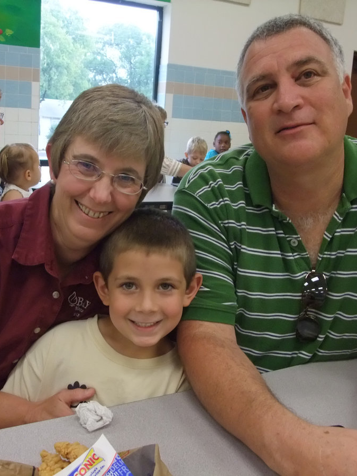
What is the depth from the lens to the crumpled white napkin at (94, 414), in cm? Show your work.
Edge pixels: (79, 422), (110, 409)
Real size across the view ≈ 6.6 cm
Size in pixels = √((110 - 79)² + (422 - 409)²) = 34 px
Focal length ≈ 460 px
Distance = focal length · real size / size in pixels = 460 · 6.6 / 34 = 89.3 cm
